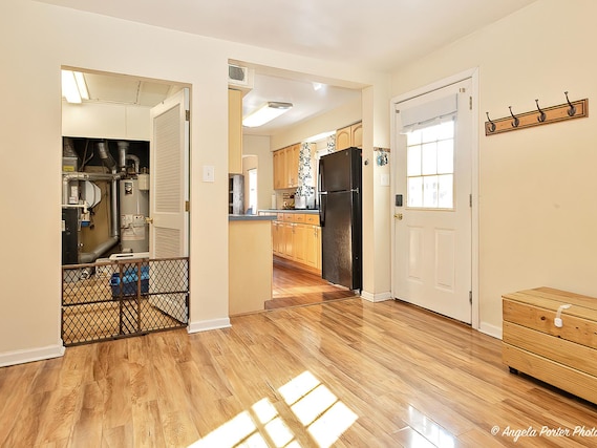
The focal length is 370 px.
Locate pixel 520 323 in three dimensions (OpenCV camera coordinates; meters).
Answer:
(1.27, 0.57, 2.07)

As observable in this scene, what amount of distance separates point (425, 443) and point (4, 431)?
1831 millimetres

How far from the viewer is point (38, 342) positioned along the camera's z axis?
248 centimetres

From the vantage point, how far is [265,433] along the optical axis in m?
1.62

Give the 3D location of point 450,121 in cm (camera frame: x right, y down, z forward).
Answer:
(132, -89, 316)

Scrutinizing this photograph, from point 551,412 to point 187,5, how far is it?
10.5 feet

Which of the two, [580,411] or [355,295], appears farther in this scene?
[355,295]

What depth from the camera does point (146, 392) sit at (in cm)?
200

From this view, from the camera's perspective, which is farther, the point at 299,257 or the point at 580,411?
the point at 299,257

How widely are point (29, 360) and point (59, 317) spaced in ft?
0.97

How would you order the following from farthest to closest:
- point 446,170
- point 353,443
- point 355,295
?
1. point 355,295
2. point 446,170
3. point 353,443

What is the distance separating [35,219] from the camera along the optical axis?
8.14 feet

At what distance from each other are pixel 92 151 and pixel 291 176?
313 cm

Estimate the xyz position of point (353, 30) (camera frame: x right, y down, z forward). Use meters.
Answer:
(0.43, -1.51, 2.88)

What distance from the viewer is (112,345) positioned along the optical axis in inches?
106

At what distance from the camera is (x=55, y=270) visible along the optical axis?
2.55 m

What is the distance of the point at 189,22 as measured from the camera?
2.75 metres

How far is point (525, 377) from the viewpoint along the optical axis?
2.10 metres

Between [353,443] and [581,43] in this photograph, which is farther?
[581,43]

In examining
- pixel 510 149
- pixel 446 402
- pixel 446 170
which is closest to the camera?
pixel 446 402

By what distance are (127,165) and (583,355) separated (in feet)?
18.5

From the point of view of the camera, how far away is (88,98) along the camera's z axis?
4.86m

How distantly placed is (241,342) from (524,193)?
2295 mm
